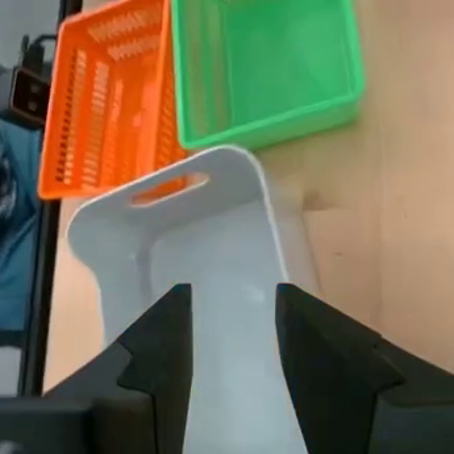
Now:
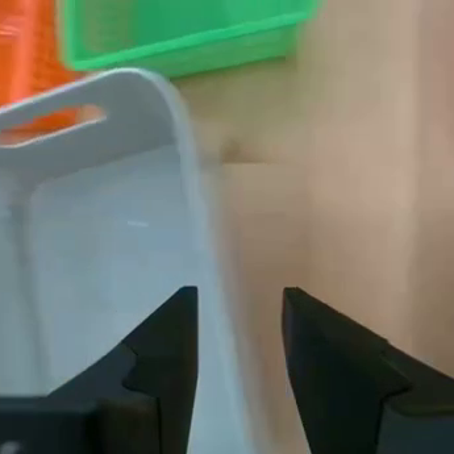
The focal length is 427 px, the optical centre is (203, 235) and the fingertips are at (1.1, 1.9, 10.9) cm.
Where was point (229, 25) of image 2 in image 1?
[298, 107]
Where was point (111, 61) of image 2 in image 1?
[212, 140]
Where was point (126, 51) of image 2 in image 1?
[223, 133]
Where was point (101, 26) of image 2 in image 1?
[204, 115]
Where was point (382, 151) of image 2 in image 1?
[439, 193]
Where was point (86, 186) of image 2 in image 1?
[194, 235]
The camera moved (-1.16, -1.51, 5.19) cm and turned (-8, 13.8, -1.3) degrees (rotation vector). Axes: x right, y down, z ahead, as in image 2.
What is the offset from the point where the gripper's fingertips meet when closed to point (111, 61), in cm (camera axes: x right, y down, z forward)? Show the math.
In image 1: (212, 140)
Lens distortion: small, but the point shifts too little to triangulate reliably
Depth: about 18.2 cm
Right of the camera = (x - centre x) * depth / focal length = (111 - 203) * 18.2 / 427 = -3.9 cm
Down from the camera = (y - centre y) * depth / focal length = (61 - 235) * 18.2 / 427 = -7.4 cm
From the fingertips = (right, down, depth) - fingertips = (-3.9, -7.4, 18.2) - (1.1, 1.9, 10.9) = (-5.0, -9.3, 7.3) cm
Would closing now pinch that exact spot? no
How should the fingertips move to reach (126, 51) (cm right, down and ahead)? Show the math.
In image 1: (223, 133)
Lens distortion: small
Without the rotation = (223, 133) rotated by (8, -13.8, 1.3) degrees = (121, 64)
Disparity in y = 64 - 51 = 13 px
Pixels from centre = 64 - 235 = -171 px
Depth = (focal length * move down - pixels from centre * move ahead) / disparity = (427 * (-1.51) - (-171) * 5.19) / 13 = (-644.77 - (-887.49)) / 13 = 242.72 / 13 = 18.7 cm
Right of the camera = (x - centre x) * depth / focal length = (126 - 203) * 18.7 / 427 = -3.4 cm
Down from the camera = (y - centre y) * depth / focal length = (51 - 235) * 18.7 / 427 = -8.1 cm
From the fingertips = (right, down, depth) - fingertips = (-3.4, -8.1, 18.7) - (1.1, 1.9, 10.9) = (-4.5, -10.0, 7.8) cm
Would closing now pinch that exact spot? no
